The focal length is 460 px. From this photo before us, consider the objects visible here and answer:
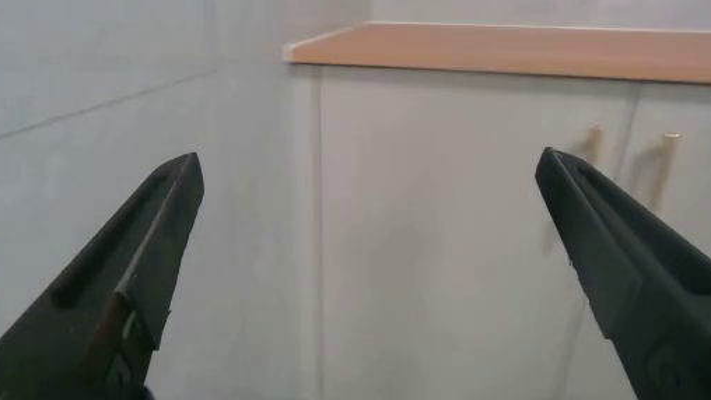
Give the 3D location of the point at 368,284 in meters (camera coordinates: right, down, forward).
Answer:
(0.020, 0.133, 0.726)

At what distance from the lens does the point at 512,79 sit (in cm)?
56.7

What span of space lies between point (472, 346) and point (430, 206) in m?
0.251

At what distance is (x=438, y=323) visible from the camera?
0.732m

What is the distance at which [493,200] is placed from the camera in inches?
24.95

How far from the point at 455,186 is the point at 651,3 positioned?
0.739 meters

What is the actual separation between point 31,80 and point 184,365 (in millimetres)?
299

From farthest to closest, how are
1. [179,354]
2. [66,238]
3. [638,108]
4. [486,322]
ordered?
[486,322], [638,108], [179,354], [66,238]

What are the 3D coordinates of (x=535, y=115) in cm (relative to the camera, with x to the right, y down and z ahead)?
(22.4, -10.6, 57.9)

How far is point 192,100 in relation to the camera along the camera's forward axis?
0.424 meters

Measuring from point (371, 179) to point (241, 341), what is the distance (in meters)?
0.277

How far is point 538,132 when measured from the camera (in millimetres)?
587

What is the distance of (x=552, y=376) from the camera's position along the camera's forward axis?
73.5 centimetres

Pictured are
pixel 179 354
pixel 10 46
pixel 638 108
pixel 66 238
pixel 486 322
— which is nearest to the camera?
pixel 10 46

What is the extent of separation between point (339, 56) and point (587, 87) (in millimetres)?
304

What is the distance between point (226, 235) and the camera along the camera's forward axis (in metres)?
0.503

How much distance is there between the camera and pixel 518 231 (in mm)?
645

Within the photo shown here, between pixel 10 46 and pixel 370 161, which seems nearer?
pixel 10 46

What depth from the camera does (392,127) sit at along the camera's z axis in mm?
619

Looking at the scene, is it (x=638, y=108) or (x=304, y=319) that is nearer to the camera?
(x=638, y=108)

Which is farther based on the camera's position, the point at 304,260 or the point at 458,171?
the point at 304,260

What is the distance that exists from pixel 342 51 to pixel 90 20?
1.084 feet

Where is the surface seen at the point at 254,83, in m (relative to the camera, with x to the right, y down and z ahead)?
(-0.119, -0.136, 0.527)
